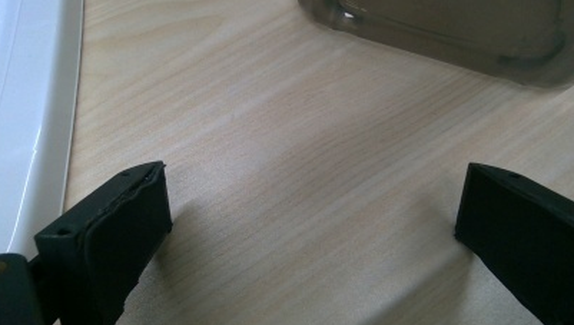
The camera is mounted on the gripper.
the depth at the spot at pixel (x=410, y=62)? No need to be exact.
133 millimetres
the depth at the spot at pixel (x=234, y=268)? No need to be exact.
97 millimetres
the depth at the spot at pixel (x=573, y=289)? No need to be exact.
62 millimetres
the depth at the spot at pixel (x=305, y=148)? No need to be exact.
115 millimetres
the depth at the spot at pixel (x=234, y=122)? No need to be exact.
119 millimetres
